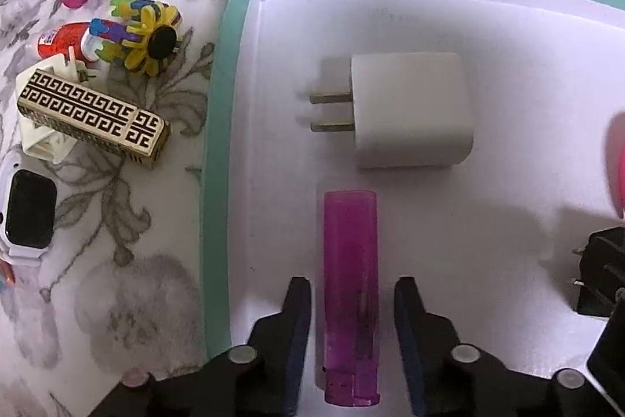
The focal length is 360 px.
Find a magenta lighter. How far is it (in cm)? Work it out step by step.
Location: (349, 290)
Edge pixels: (323, 299), (378, 298)
Size in pixels = √((378 - 323)² + (299 - 298)²) = 55 px
Physical size ≈ 1.9 cm
Distance = focal length × physical size / size in pixels = 360 × 1.9 / 55 = 12.4 cm
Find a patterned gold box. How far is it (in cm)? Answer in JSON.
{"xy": [92, 116], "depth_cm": 12.1}
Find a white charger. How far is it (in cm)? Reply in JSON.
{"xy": [412, 108], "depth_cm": 11.8}
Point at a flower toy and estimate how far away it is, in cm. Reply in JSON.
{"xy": [151, 36], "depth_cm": 13.2}
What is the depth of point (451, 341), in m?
0.085
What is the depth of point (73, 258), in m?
0.133
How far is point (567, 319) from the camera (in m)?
0.128
